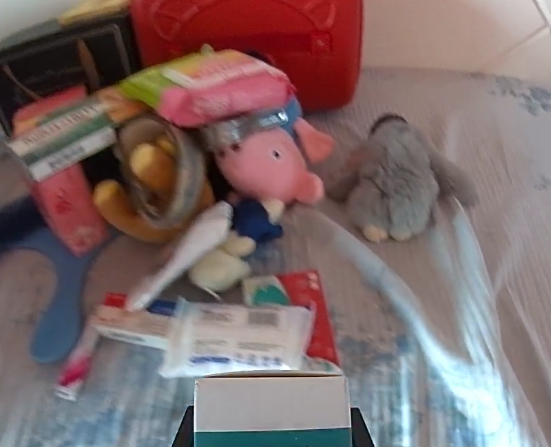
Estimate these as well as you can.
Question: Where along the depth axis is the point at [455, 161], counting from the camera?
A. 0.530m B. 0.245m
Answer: A

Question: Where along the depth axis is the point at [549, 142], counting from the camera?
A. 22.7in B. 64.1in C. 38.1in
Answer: A

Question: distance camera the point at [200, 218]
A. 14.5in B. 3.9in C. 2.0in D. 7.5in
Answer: A

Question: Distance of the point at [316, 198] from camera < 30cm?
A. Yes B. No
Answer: B

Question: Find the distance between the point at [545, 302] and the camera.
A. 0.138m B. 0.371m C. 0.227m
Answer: B

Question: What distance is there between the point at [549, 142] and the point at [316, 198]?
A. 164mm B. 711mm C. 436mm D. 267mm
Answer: C

